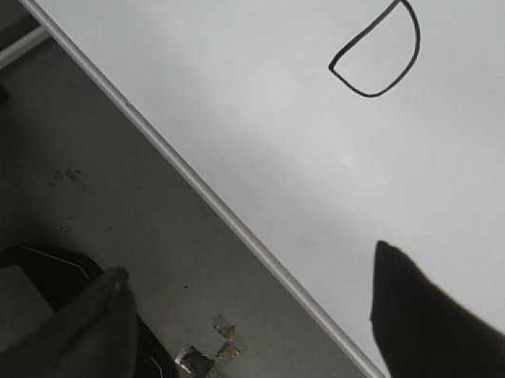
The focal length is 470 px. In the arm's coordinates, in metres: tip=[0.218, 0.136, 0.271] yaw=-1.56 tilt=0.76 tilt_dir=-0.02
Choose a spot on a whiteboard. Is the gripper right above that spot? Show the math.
Whiteboard: pixel (261, 77)
Where the gripper would land: (247, 362)
Offset right in the picture ≈ 0.014 m
Offset up in the picture ≈ 0.198 m
Picture right, in the arm's axes = (cos(yaw), sin(yaw)) = (cos(-1.56), sin(-1.56)) = (0.011, -1.000)
Picture up, in the arm's axes = (-sin(yaw), cos(yaw)) = (1.000, 0.011)
Move = offset right × picture right + offset up × picture up = 0.014 × (0.011, -1.000) + 0.198 × (1.000, 0.011) = (0.198, -0.012) m
Goal = tip + move = (0.218, 0.136) + (0.198, -0.012) = (0.416, 0.124) m
Distance to move = √(0.198² + (-0.012)²) = 0.198 m
Lined up (within 0.02 m)? 0.198 ≥ 0.02, so no
